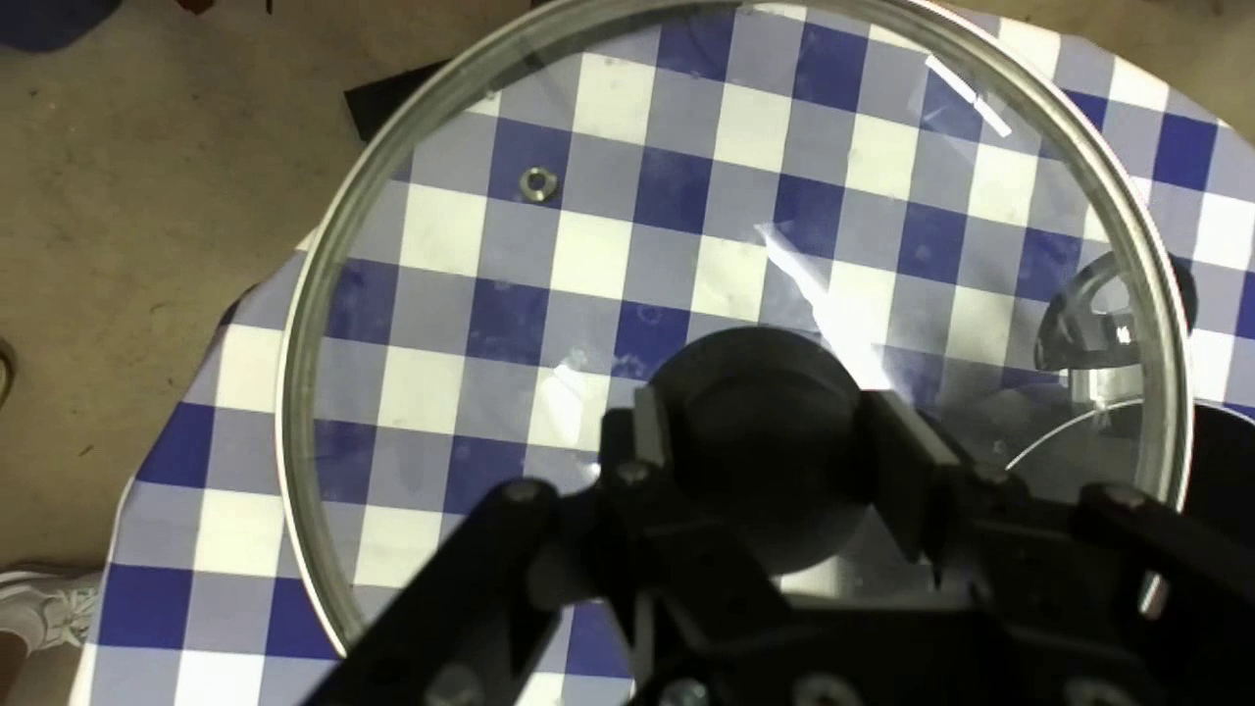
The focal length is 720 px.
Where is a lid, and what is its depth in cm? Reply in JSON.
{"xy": [677, 170], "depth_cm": 40.1}
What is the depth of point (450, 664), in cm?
8.4
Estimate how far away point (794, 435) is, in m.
0.148
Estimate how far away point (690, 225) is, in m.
0.405
